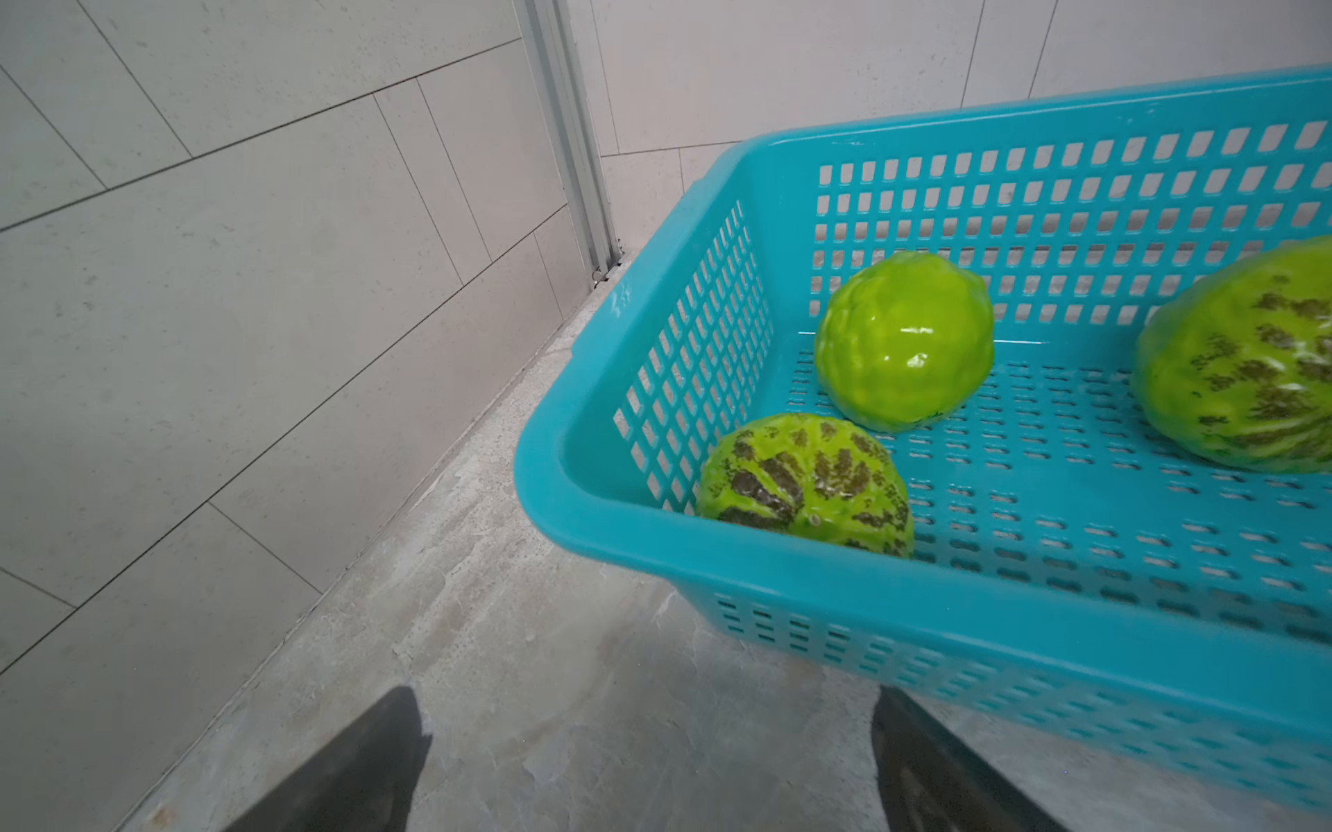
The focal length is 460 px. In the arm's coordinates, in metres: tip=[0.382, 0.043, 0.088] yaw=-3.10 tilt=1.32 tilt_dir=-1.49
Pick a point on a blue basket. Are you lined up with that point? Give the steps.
Blue basket: pixel (1163, 636)
Spot straight below the gripper: (692, 801)
Gap right in the image ≈ 0.077 m
Gap up in the image ≈ -0.008 m (measured parallel to the ground, though from here the point appears above the landing spot)
Image right, in the arm's axes = (cos(yaw), sin(yaw)) = (cos(-3.10), sin(-3.10)) = (-0.999, -0.042)
Image up, in the arm's axes = (-sin(yaw), cos(yaw)) = (0.042, -0.999)
Move = gap right × image right + gap up × image up = 0.077 × (-0.999, -0.042) + (-0.008) × (0.042, -0.999) = (-0.077, 0.005) m
Target = tip + move = (0.382, 0.043) + (-0.077, 0.005) = (0.305, 0.048) m
Length of the move = √((-0.077)² + 0.005²) = 0.077 m
Lined up (within 0.02 m)? 0.077 ≥ 0.02, so no
